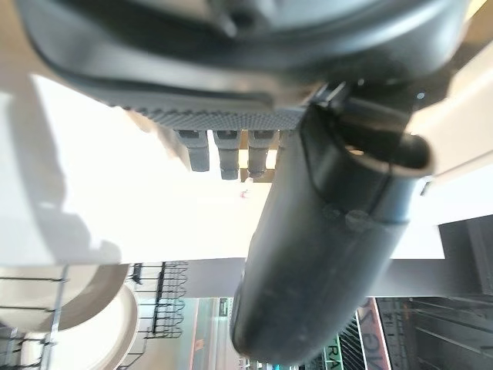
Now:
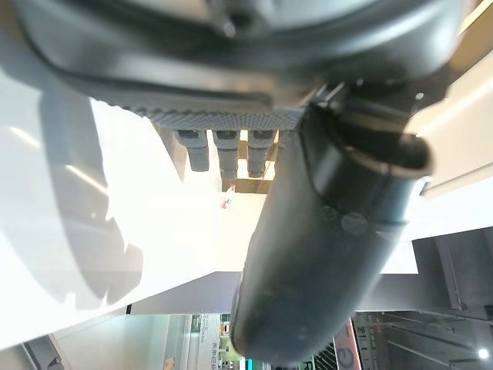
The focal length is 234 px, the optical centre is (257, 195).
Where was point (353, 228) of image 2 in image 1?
on the gripper
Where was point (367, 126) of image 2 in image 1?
on the gripper
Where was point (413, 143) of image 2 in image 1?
on the gripper
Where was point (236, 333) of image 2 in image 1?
on the gripper
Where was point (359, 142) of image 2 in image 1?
on the gripper
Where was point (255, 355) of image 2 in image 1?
on the gripper
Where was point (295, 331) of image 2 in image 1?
on the gripper
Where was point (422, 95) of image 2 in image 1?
on the gripper
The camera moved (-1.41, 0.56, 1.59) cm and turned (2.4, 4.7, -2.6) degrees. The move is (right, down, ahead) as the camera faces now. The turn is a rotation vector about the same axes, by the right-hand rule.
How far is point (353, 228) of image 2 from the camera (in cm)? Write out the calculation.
In image 1: it moves with the camera, so can't triangulate
Depth by eye ≈ 5.7 cm
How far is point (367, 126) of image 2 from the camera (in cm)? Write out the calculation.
In image 1: it moves with the camera, so can't triangulate
Depth by eye ≈ 5.4 cm
